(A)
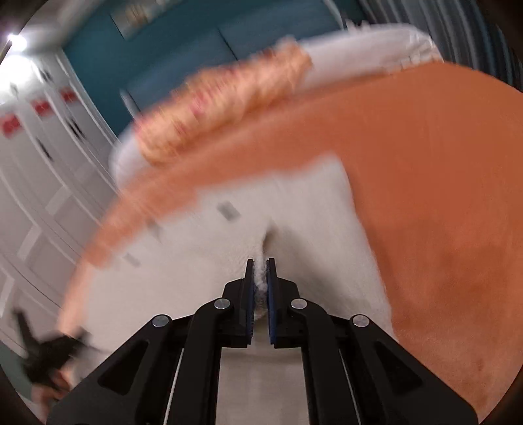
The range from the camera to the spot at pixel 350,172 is 21.9 centimetres.
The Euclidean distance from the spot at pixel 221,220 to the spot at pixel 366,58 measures 71.1 centimetres.
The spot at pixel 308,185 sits 21.5 centimetres from the camera.
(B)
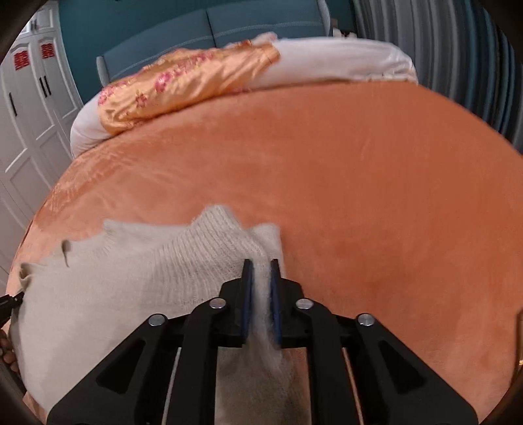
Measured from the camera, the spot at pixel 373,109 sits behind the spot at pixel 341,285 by 22.8 centimetres.
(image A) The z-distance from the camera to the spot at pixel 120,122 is 147.8 centimetres.
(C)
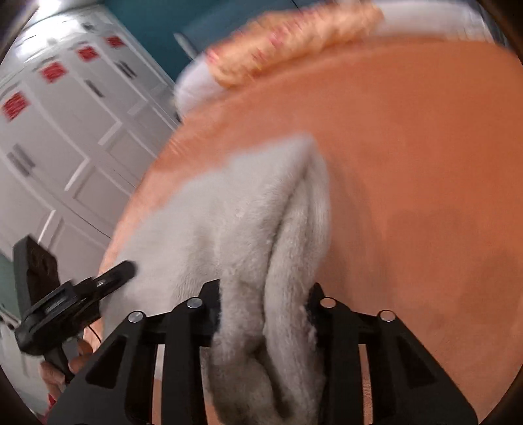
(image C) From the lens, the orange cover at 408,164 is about 15.4 centimetres away.
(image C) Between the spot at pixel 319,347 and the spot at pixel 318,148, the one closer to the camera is the spot at pixel 319,347.
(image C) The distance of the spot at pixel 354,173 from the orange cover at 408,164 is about 6.1 centimetres.
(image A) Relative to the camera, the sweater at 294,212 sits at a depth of 19.6 centimetres.
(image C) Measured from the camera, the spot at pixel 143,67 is 130.4 centimetres away.
